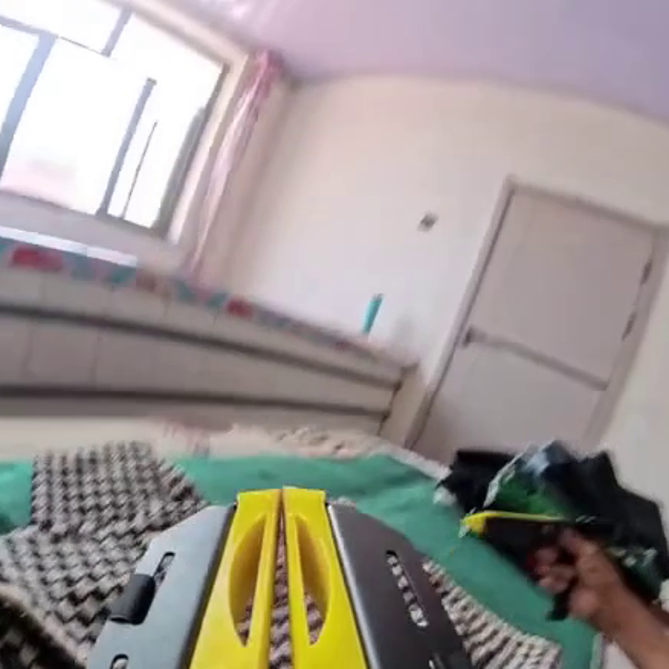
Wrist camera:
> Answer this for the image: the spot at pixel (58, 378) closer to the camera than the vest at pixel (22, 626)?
No
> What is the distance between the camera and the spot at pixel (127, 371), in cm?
138.6 centimetres, roughly.
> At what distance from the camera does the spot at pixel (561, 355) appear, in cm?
Around 249.5 centimetres.
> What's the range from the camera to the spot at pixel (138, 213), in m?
It's roughly 3.239 metres from the lens.
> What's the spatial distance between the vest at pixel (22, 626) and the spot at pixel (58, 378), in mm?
About 1141 millimetres apart.
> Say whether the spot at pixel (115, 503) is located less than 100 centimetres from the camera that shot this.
Yes
